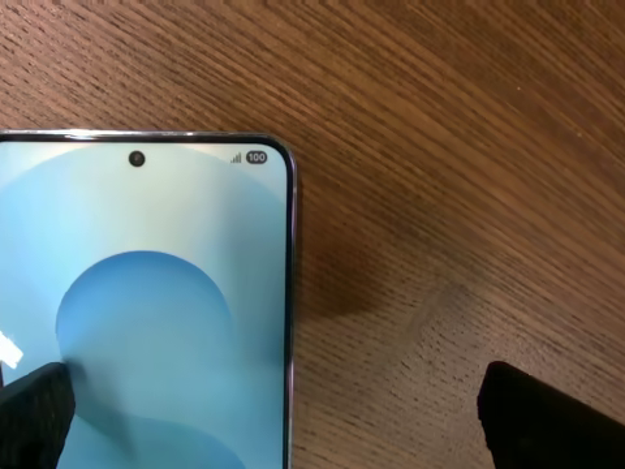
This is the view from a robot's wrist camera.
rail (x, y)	not in the image
point (x=580, y=292) z distance from camera	5.3 inches
the phone at (x=134, y=300) camera depth	3.7 inches
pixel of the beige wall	no beige wall in view
